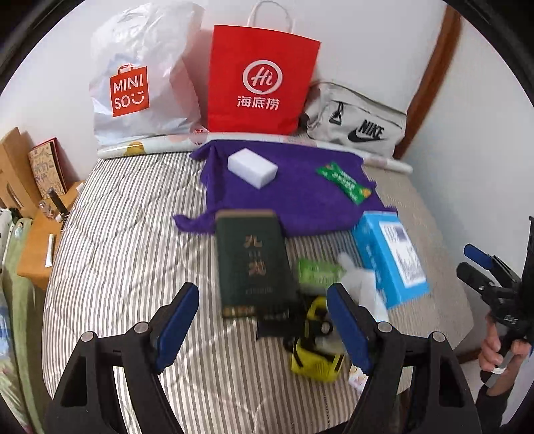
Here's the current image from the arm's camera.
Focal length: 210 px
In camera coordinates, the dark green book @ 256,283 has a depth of 20 cm.
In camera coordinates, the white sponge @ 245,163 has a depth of 35 cm.
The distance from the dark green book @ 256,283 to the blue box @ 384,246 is 20 cm.
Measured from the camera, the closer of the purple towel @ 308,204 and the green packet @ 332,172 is the purple towel.
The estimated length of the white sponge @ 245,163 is 9 cm.
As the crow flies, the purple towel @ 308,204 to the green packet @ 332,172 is 13 cm.
